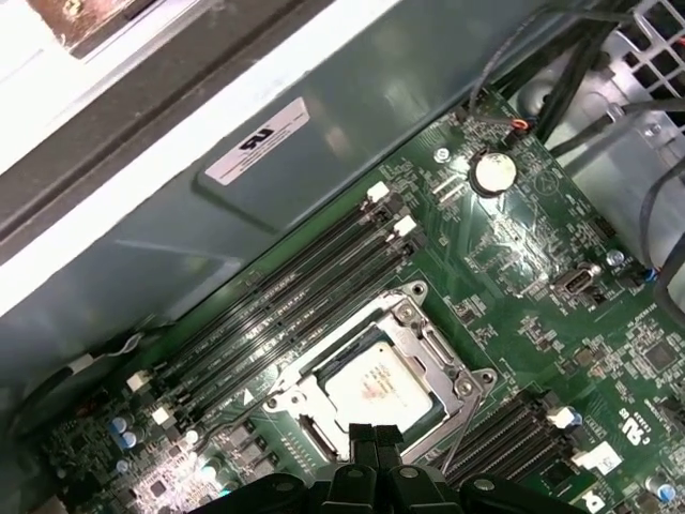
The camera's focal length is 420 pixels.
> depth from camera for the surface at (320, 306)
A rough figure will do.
Roughly 0.21 metres
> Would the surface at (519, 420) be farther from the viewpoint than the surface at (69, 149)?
Yes
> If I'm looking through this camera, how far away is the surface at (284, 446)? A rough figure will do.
Roughly 0.21 metres
